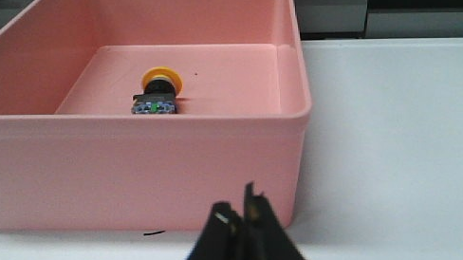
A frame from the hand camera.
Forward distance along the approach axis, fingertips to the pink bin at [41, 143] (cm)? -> 15.2 cm
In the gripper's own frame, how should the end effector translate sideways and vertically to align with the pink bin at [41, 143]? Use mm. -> Left: 117 mm, down: 45 mm
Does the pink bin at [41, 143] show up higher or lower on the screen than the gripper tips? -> Higher
